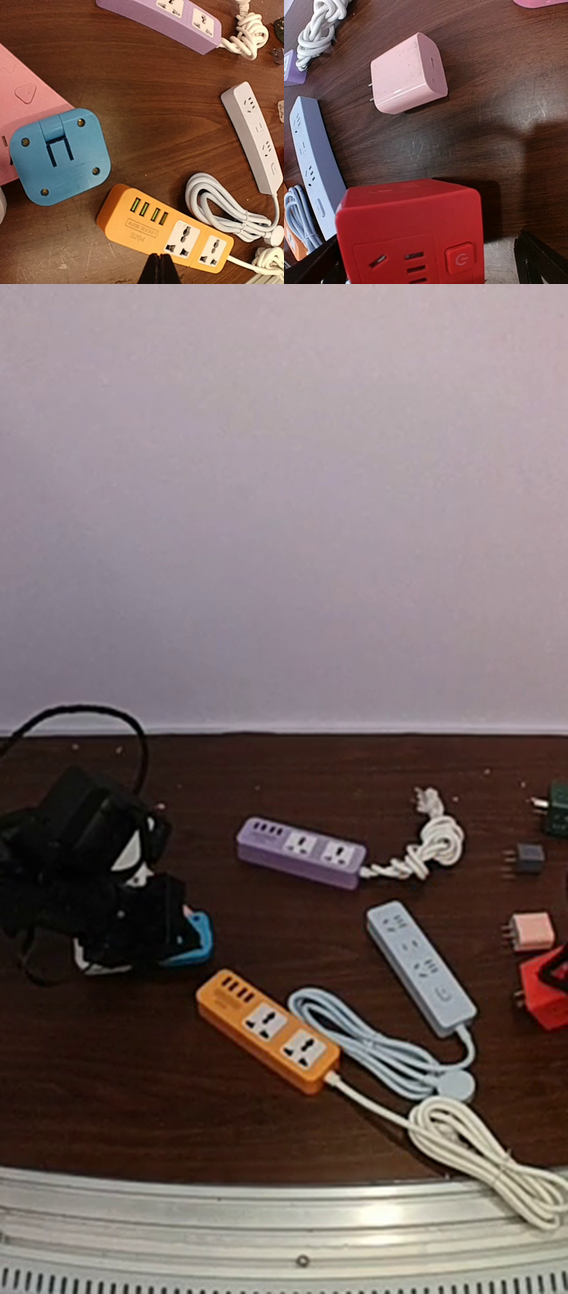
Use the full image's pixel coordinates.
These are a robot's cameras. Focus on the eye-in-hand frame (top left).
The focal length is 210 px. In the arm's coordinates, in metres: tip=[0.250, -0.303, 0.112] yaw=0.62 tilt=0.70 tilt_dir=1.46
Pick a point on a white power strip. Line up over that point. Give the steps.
White power strip: at (252, 133)
Where the gripper would land: (113, 226)
Offset right in the picture ≈ 0.186 m
Offset up in the picture ≈ 0.093 m
Picture right, in the arm's axes = (cos(yaw), sin(yaw)) = (cos(0.62), sin(0.62)) = (0.814, 0.581)
Picture up, in the arm's axes = (-sin(yaw), cos(yaw)) = (-0.581, 0.814)
Move = offset right * picture right + offset up * picture up = 0.186 * (0.814, 0.581) + 0.093 * (-0.581, 0.814) = (0.097, 0.184) m
Target = tip + move = (0.250, -0.303) + (0.097, 0.184) = (0.347, -0.119) m
Length of the move = sqrt(0.097^2 + 0.184^2) = 0.208 m
Lined up before the move (within 0.02 m)? 0.208 >= 0.02, so no
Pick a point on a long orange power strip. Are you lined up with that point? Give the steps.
Long orange power strip: at (164, 229)
Where the gripper would land: (113, 226)
Offset right in the picture ≈ 0.049 m
Offset up in the picture ≈ -0.009 m
Picture right, in the arm's axes = (cos(yaw), sin(yaw)) = (cos(0.62), sin(0.62)) = (0.814, 0.581)
Picture up, in the arm's axes = (-sin(yaw), cos(yaw)) = (-0.581, 0.814)
Move = offset right * picture right + offset up * picture up = 0.049 * (0.814, 0.581) + (-0.009) * (-0.581, 0.814) = (0.045, 0.021) m
Target = tip + move = (0.250, -0.303) + (0.045, 0.021) = (0.295, -0.282) m
Length of the move = sqrt(0.045^2 + 0.021^2) = 0.050 m
Lined up (within 0.02 m)? 0.050 >= 0.02, so no
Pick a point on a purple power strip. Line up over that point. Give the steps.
Purple power strip: at (164, 15)
Where the gripper would land: (113, 226)
Offset right in the picture ≈ 0.048 m
Offset up in the picture ≈ 0.213 m
Picture right, in the arm's axes = (cos(yaw), sin(yaw)) = (cos(0.62), sin(0.62)) = (0.814, 0.581)
Picture up, in the arm's axes = (-sin(yaw), cos(yaw)) = (-0.581, 0.814)
Move = offset right * picture right + offset up * picture up = 0.048 * (0.814, 0.581) + 0.213 * (-0.581, 0.814) = (-0.085, 0.201) m
Target = tip + move = (0.250, -0.303) + (-0.085, 0.201) = (0.165, -0.102) m
Length of the move = sqrt((-0.085)^2 + 0.201^2) = 0.218 m
Lined up before the move (within 0.02 m)? 0.218 >= 0.02, so no
